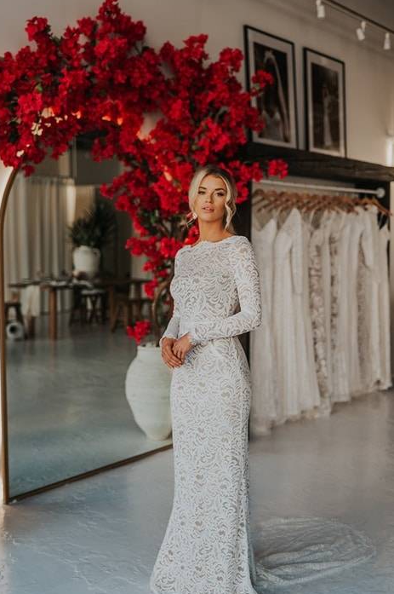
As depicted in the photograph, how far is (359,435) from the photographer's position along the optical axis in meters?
5.42

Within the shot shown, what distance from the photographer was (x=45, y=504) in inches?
161

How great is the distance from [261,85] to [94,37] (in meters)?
1.31

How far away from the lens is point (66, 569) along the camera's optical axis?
3.25m

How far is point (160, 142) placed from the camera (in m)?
4.73

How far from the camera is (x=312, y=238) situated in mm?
5986

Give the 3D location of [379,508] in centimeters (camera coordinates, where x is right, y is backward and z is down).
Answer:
(98, -397, 113)

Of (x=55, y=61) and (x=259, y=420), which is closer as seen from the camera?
(x=55, y=61)

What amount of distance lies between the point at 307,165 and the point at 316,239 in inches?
23.4

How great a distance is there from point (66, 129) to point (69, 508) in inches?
80.8

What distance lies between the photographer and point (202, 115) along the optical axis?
496 cm

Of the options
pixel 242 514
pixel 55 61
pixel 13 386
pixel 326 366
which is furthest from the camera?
pixel 326 366

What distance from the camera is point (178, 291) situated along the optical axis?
300 cm

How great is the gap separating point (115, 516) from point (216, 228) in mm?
1732

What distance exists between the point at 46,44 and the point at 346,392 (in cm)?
384

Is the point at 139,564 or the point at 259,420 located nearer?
the point at 139,564

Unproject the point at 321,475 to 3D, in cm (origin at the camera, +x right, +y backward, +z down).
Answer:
(75, -449, 108)

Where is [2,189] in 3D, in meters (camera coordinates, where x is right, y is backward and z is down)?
(-1.04, -4.02, -0.57)

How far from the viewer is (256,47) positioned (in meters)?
5.67

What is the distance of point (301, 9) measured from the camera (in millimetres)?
6163

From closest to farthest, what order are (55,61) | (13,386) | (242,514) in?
(242,514) < (55,61) < (13,386)

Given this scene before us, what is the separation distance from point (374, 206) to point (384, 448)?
8.11 ft

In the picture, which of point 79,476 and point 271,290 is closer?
point 79,476
